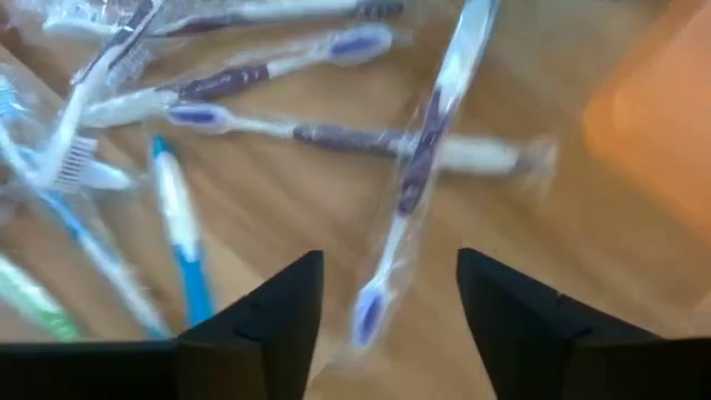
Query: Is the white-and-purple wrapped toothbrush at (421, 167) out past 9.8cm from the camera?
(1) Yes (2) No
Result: 1
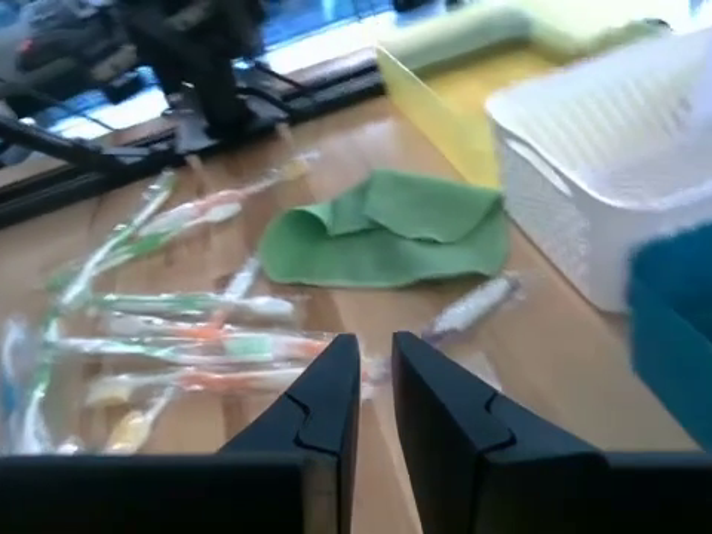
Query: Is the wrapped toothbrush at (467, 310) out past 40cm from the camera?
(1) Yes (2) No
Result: 2
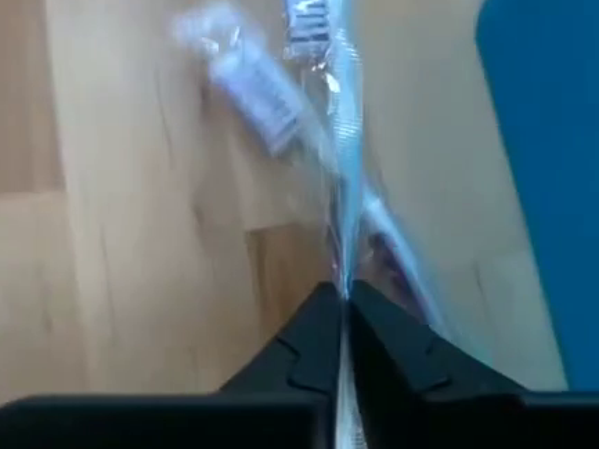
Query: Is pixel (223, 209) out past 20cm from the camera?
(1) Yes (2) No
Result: 2
